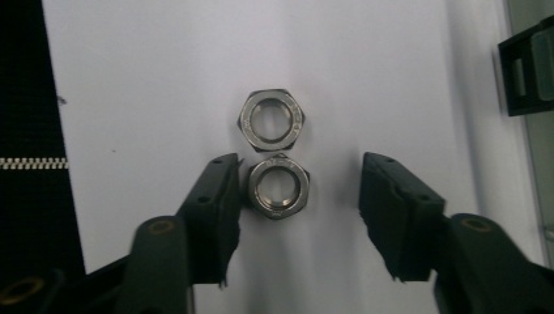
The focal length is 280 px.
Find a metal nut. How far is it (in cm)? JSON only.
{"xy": [276, 209], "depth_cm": 9.8}
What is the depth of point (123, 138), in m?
0.108
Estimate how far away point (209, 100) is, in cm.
10.8
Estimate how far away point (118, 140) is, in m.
0.108
